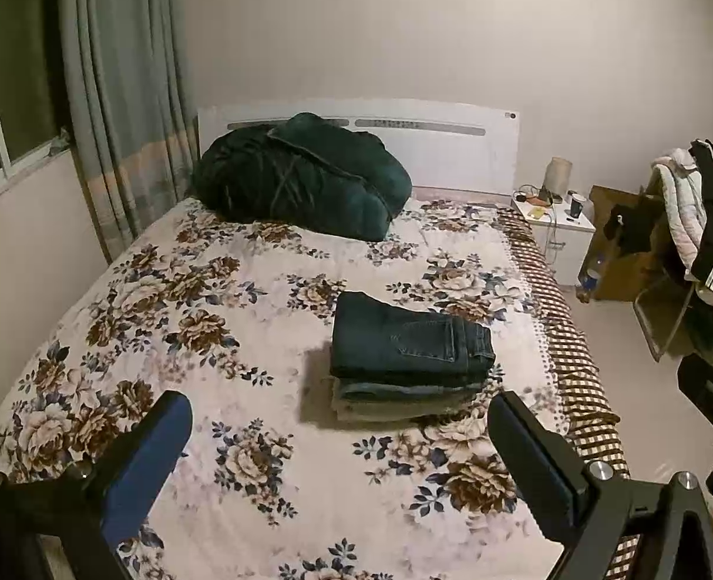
* **dist the floral bed located at (229, 359) to the spot at (467, 377) (m):** 0.6
* **dist the spot at (248, 170) to the dark green quilt located at (300, 177) (m):** 0.2
* **dist the spot at (449, 299) to the spot at (390, 516) (m):** 0.7
* **dist the spot at (217, 239) to the spot at (510, 101) (m):** 1.6
* **farthest of the floral bed located at (229, 359) and the spot at (467, 377):** floral bed located at (229, 359)
